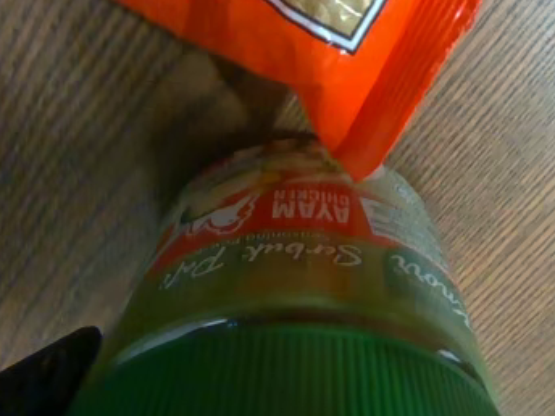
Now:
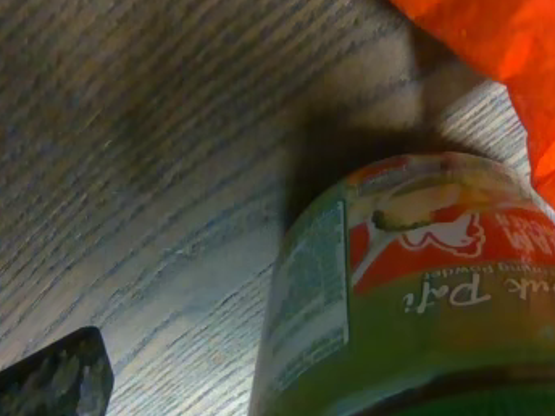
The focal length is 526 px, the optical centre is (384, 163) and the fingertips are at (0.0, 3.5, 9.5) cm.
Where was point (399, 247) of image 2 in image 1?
[183, 235]
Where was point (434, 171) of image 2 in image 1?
[248, 162]
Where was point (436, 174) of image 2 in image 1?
[247, 165]
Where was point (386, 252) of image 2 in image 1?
[175, 241]
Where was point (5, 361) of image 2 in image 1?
out of view
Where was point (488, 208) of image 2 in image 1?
[272, 187]
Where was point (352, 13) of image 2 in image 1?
[153, 40]
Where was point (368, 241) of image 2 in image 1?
[171, 233]
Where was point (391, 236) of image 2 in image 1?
[184, 227]
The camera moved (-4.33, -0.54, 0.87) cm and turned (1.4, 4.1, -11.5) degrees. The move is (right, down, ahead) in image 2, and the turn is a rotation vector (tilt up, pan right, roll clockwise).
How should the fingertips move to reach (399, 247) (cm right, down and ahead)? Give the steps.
In image 1: (183, 235)
Lens distortion: small
With the camera's turn undone = (183, 235) rotated by (-1.4, -4.1, 11.5) degrees = (126, 204)
Disparity in x = 126 - 399 = -273 px
Pixels from centre = 126 - 384 = -258 px
Depth = (focal length · move right - pixels from centre · move ahead) / disparity = (526 · (-4.33) - (-258) · 0.87) / (-273) = (-2277.58 - (-224.46)) / (-273) = -2053.12 / (-273) = 7.5 cm
Right of the camera = (x - centre x) · depth / focal length = (399 - 384) · 7.5 / 526 = 0.2 cm
Down from the camera = (y - centre y) · depth / focal length = (247 - 163) · 7.5 / 526 = 1.2 cm
From the fingertips = (right, down, depth) - fingertips = (0.2, 1.2, 7.5) - (0.0, 3.5, 9.5) = (0.2, -2.3, -2.0) cm
If I closed now, would that point be between the fingertips? no
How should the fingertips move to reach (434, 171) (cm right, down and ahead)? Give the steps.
In image 1: (248, 162)
Lens distortion: small
With the camera's turn undone = (248, 162) rotated by (-1.4, -4.1, 11.5) degrees = (209, 143)
Disparity in x = 209 - 434 = -225 px
Pixels from centre = 209 - 384 = -175 px
Depth = (focal length · move right - pixels from centre · move ahead) / disparity = (526 · (-4.33) - (-175) · 0.87) / (-225) = (-2277.58 - (-152.25)) / (-225) = -2125.33 / (-225) = 9.4 cm
Right of the camera = (x - centre x) · depth / focal length = (434 - 384) · 9.4 / 526 = 0.9 cm
Down from the camera = (y - centre y) · depth / focal length = (171 - 163) · 9.4 / 526 = 0.1 cm
From the fingertips = (right, down, depth) - fingertips = (0.9, 0.1, 9.4) - (0.0, 3.5, 9.5) = (0.9, -3.4, -0.1) cm
If I closed now, would that point be between the fingertips? no
